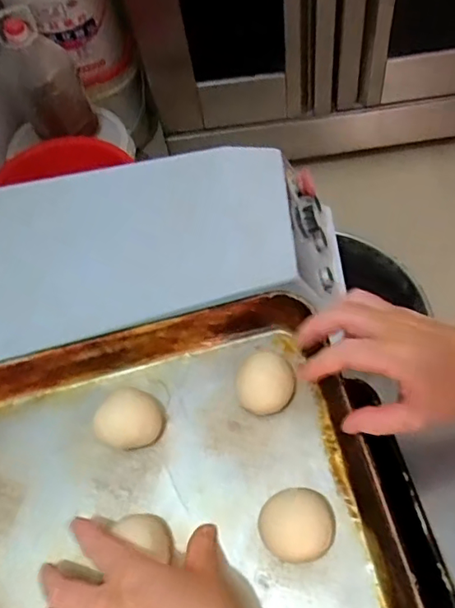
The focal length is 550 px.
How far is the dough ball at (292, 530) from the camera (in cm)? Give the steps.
Opposite edges: (257, 526), (335, 526)
Real size ≈ 6.2 cm
Apparent size = 335 - 257 = 78 px
Depth = focal length · real size / apparent size = 550 · 6.2 / 78 = 43.7 cm
